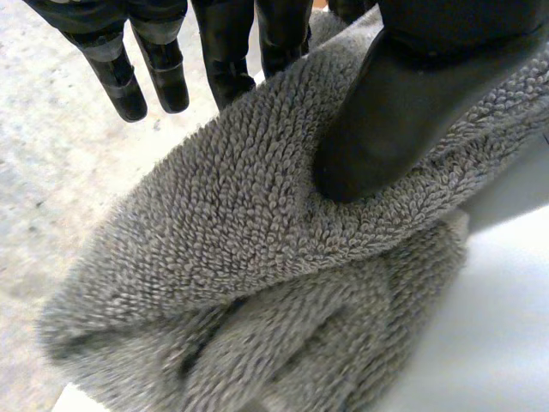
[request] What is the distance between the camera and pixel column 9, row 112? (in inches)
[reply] approximately 20.4 inches
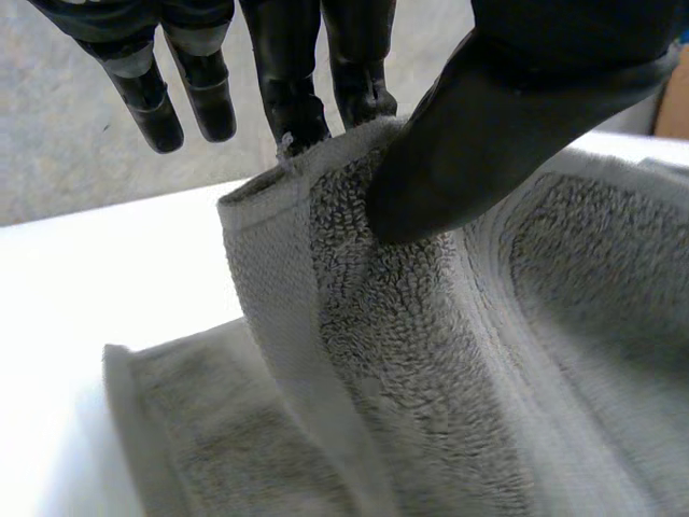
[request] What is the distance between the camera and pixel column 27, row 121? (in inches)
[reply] approximately 19.7 inches
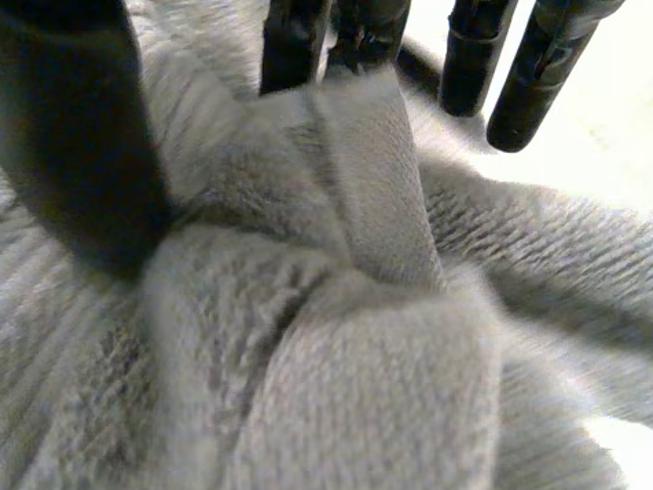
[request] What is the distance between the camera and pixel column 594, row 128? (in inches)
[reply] approximately 22.2 inches
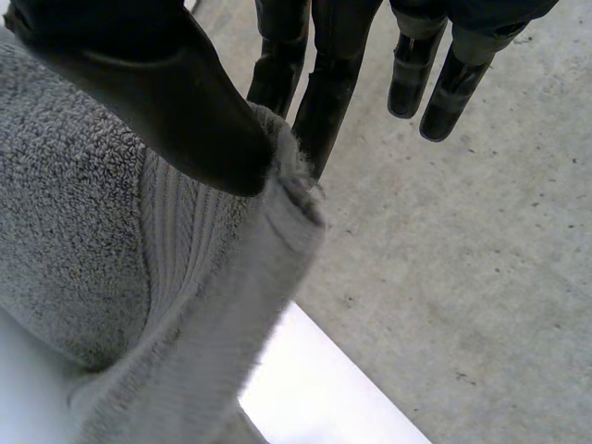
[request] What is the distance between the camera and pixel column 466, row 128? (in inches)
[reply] approximately 22.8 inches
